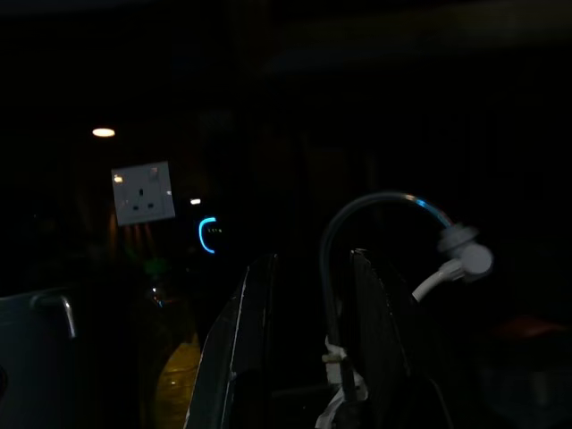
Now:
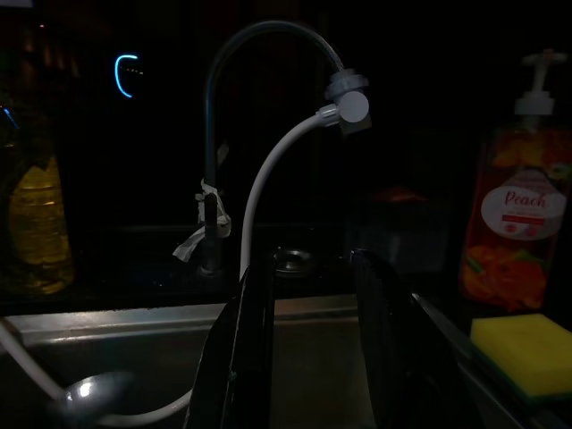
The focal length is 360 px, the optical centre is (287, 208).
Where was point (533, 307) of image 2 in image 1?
out of view
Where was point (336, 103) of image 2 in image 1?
[457, 258]
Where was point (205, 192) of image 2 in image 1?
[330, 353]
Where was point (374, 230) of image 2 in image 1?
[517, 372]
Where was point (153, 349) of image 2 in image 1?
out of view
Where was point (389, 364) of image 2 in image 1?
on the gripper
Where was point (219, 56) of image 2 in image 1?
[331, 228]
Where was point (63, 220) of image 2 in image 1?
hidden
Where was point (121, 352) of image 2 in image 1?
out of view
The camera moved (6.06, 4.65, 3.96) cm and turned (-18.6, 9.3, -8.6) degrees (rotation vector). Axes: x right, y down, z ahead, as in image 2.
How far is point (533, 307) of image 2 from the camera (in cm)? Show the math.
Match in image 1: out of view, so can't triangulate
Estimated depth ≈ 38.2 cm
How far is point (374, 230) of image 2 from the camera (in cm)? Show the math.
Match in image 1: (517, 372)
Lens distortion: small
Corrected for the turn = (517, 372) rotated by (18.6, -9.3, 8.6) degrees = (411, 261)
Parallax in x = 411 − 374 = 37 px
Pixels from centre = 411 − 287 = 124 px
Depth = (focal length × move right − pixels from centre × move ahead) / parallax = (360 × 6.06 − 124 × 3.96) / 37 = (2181.6 − 491.04) / 37 = 1690.56 / 37 = 45.7 cm
